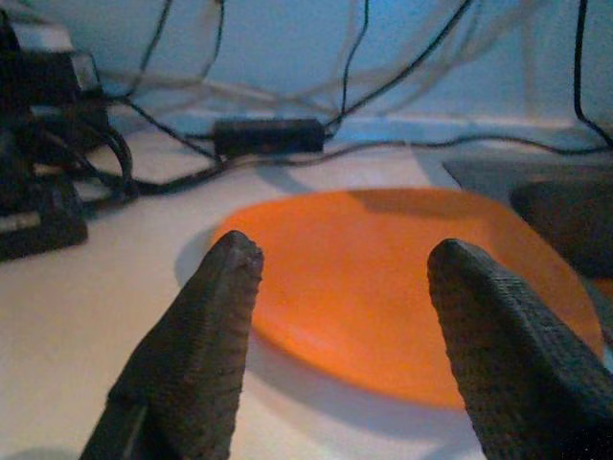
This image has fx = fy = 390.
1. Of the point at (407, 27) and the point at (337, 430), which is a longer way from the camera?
The point at (407, 27).
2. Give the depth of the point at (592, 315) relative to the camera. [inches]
8.3 inches.
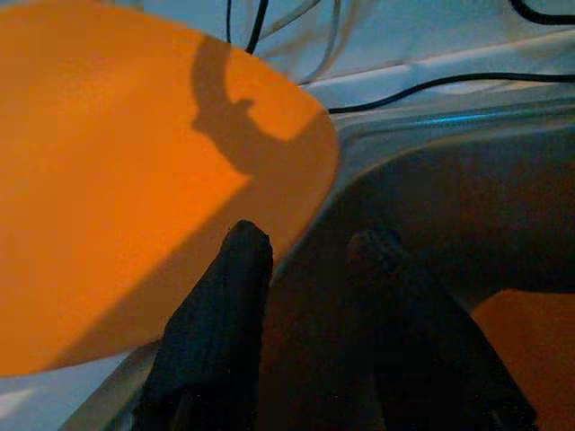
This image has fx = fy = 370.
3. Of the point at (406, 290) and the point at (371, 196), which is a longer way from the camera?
The point at (371, 196).
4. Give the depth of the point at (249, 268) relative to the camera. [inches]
3.0 inches.
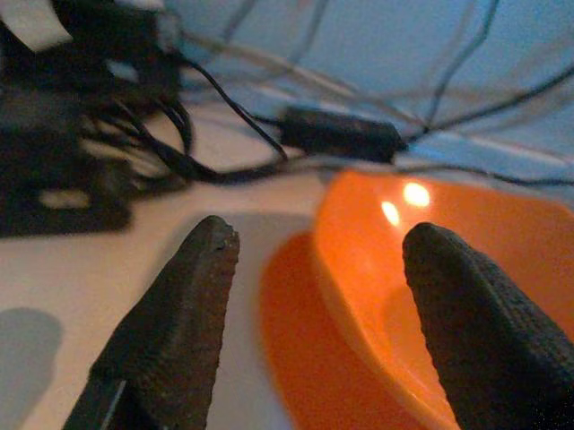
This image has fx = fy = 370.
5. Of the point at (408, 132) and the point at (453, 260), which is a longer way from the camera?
The point at (408, 132).
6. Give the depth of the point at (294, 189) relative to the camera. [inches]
13.1 inches.
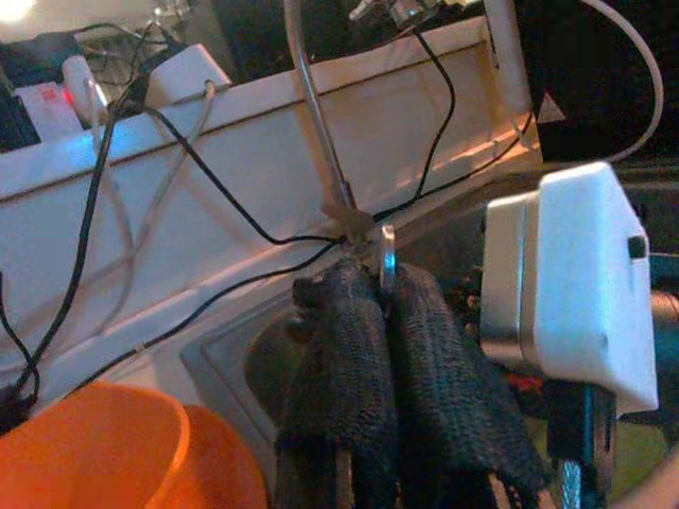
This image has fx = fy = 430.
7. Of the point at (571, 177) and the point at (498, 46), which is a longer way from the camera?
The point at (498, 46).
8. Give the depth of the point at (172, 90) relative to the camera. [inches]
17.2 inches.
